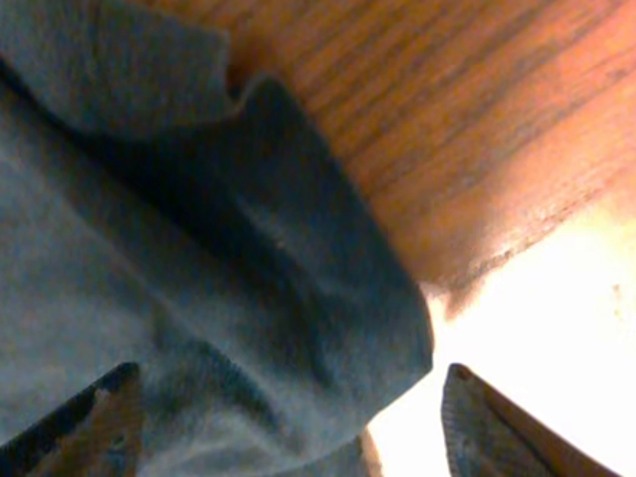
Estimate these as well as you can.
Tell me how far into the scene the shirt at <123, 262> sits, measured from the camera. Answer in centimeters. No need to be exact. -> ~10 cm
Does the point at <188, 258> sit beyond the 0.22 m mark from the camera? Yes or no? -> no
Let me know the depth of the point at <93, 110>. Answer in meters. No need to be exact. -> ~0.09 m
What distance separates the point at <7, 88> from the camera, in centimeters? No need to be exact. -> ~9 cm
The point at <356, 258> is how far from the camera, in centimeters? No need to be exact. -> ~10 cm
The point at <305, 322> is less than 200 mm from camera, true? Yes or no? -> yes
